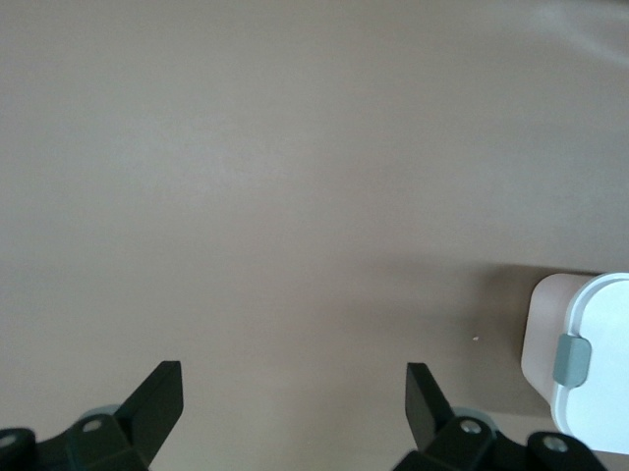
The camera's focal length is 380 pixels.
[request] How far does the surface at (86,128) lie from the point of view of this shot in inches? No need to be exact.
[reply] The camera is 24in from the surface at (86,128).
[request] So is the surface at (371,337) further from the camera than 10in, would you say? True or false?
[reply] true
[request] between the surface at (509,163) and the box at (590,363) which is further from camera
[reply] The surface at (509,163) is the farther one.
